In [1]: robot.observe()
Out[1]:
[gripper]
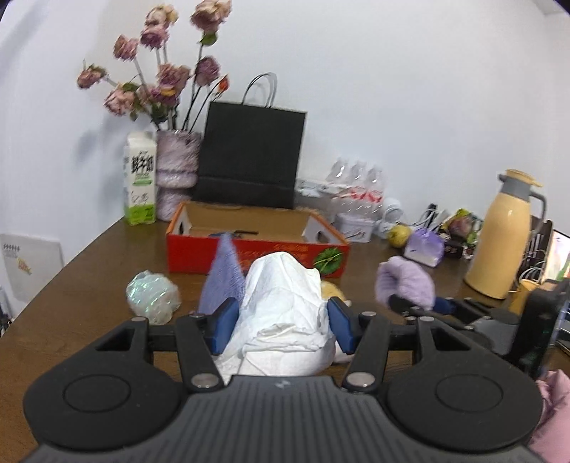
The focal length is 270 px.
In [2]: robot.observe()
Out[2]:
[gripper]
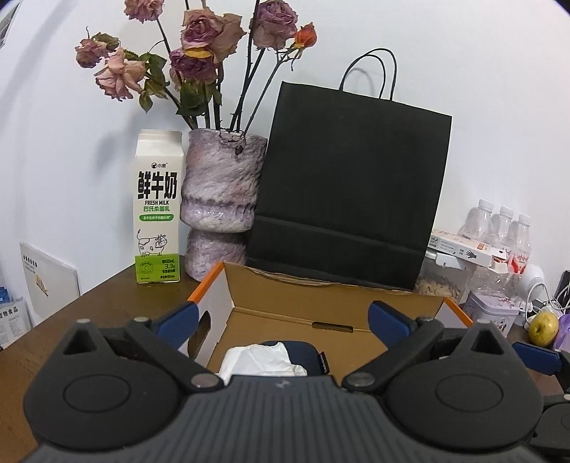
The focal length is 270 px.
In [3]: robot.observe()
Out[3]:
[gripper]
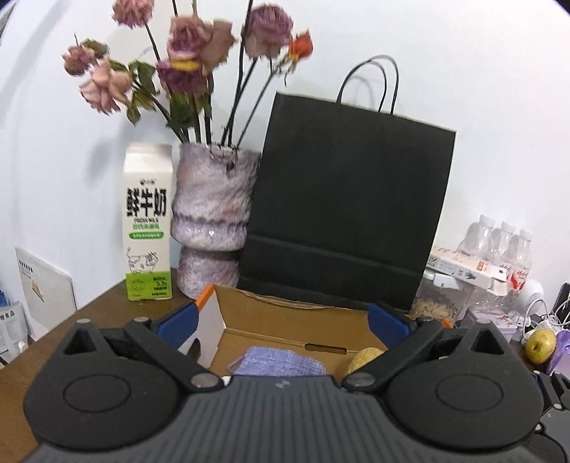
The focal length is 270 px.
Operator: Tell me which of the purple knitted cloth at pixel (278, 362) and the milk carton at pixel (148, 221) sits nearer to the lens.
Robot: purple knitted cloth
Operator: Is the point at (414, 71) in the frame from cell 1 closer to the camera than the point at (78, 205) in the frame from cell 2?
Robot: no
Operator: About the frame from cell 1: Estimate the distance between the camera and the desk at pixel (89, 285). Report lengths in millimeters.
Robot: 341
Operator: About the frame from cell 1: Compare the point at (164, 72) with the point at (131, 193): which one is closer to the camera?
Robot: point at (164, 72)
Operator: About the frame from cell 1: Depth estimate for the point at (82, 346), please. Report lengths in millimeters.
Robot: 227
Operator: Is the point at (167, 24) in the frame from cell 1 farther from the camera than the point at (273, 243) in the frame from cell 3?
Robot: yes
